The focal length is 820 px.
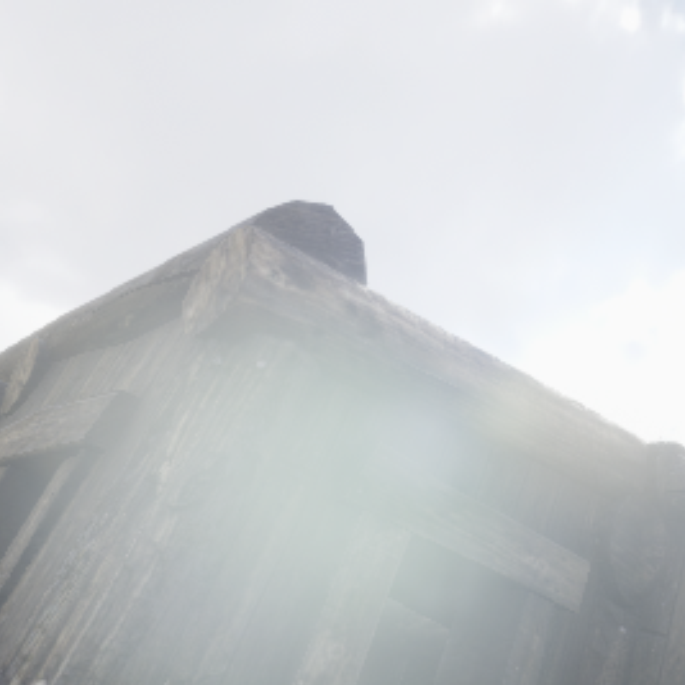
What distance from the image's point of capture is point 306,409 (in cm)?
288

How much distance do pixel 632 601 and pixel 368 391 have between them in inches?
68.8

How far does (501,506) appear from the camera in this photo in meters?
3.35

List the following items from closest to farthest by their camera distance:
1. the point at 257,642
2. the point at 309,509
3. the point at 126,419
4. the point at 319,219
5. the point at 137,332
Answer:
the point at 257,642 < the point at 309,509 < the point at 126,419 < the point at 319,219 < the point at 137,332

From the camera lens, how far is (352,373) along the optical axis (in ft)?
9.75

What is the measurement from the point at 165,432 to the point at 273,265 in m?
0.64

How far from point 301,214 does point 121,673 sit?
171 cm

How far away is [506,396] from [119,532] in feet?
5.42

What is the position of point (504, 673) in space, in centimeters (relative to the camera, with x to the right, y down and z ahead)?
(65, 133, 310)

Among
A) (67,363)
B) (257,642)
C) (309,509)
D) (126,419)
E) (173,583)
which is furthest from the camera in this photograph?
(67,363)

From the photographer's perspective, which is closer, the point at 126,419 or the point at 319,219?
the point at 126,419

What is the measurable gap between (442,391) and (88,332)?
6.14 ft

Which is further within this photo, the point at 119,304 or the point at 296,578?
the point at 119,304

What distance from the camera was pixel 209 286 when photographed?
9.54 feet

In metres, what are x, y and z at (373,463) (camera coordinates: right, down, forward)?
(0.12, 0.43, 2.85)

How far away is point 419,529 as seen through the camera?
295 centimetres

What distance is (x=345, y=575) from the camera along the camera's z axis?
9.00 ft

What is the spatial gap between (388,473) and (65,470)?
114cm

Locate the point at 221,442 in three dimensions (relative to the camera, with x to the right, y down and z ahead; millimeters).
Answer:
(-350, 320, 2575)

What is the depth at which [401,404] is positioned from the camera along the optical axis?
3.12 m

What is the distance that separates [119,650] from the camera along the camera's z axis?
2259mm

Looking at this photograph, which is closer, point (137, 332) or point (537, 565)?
point (537, 565)

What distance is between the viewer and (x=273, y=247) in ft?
9.27
